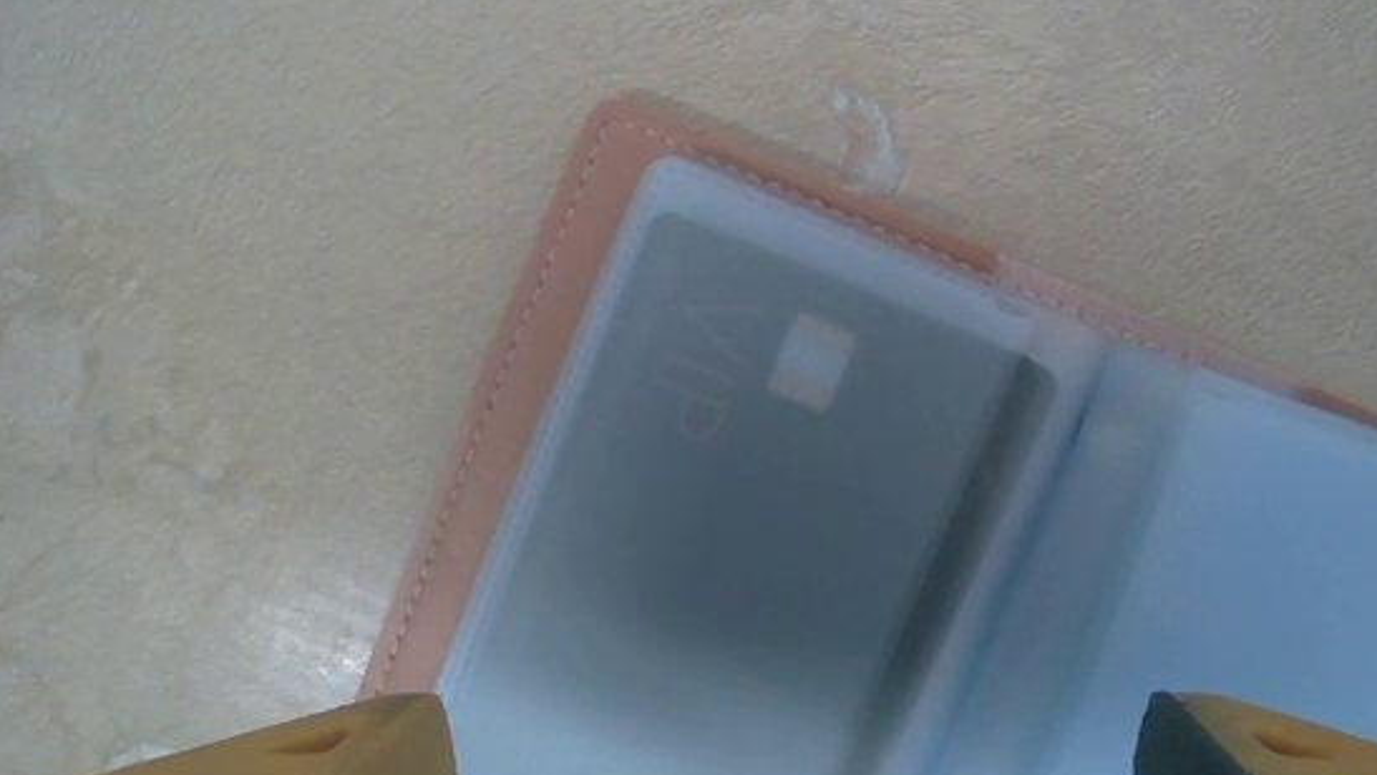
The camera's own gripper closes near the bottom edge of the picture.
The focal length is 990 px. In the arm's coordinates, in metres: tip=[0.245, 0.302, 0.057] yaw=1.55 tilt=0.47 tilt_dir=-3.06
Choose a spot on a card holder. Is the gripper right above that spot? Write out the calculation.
Card holder: at (507, 418)
Going straight down, the gripper lands at: (815, 641)
Error right in the picture ≈ -0.045 m
Error up in the picture ≈ 0.029 m
Picture right, in the arm's axes = (cos(yaw), sin(yaw)) = (cos(1.55), sin(1.55)) = (0.021, 1.000)
Picture up, in the arm's axes = (-sin(yaw), cos(yaw)) = (-1.000, 0.021)
Move = error right · picture right + error up · picture up = -0.045 · (0.021, 1.000) + 0.029 · (-1.000, 0.021) = (-0.030, -0.044) m
Goal = tip + move = (0.245, 0.302) + (-0.030, -0.044) = (0.215, 0.258) m
Distance to move = √((-0.030)² + (-0.044)²) = 0.053 m
Lined up (within 0.02 m)? 0.053 ≥ 0.02, so no
